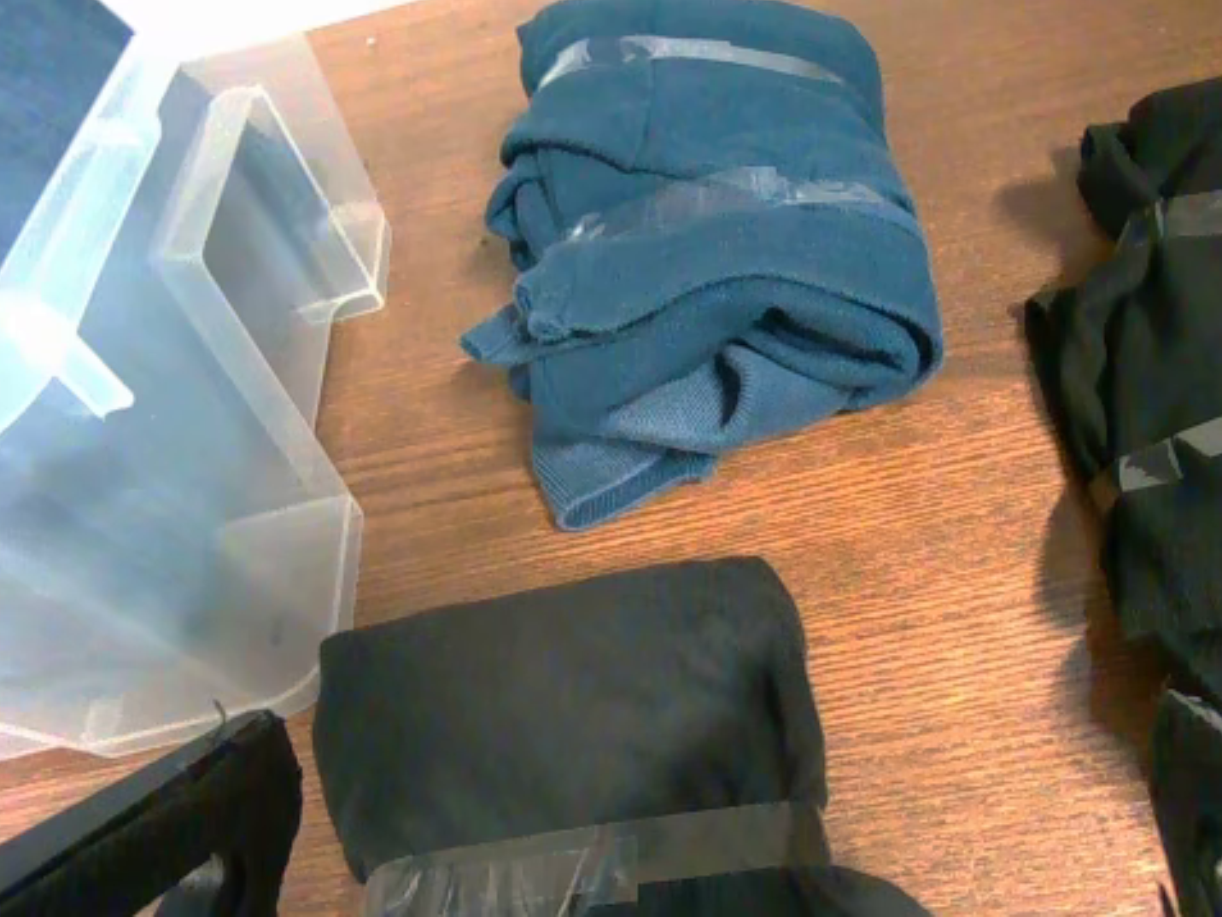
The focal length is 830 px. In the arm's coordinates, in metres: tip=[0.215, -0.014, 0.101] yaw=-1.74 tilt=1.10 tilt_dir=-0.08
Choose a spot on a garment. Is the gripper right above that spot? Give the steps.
Garment: pixel (723, 316)
Spot straight below the gripper: (760, 892)
Error right in the image ≈ -0.002 m
Error up in the image ≈ 0.136 m
Image right, in the arm's axes = (cos(yaw), sin(yaw)) = (cos(-1.74), sin(-1.74)) = (-0.168, -0.986)
Image up, in the arm's axes = (-sin(yaw), cos(yaw)) = (0.986, -0.168)
Move = error right · image right + error up · image up = -0.002 · (-0.168, -0.986) + 0.136 · (0.986, -0.168) = (0.134, -0.021) m
Goal = tip + move = (0.215, -0.014) + (0.134, -0.021) = (0.349, -0.035) m
Length of the move = √(0.134² + (-0.021)²) = 0.136 m
Lined up (within 0.02 m)? 0.136 ≥ 0.02, so no
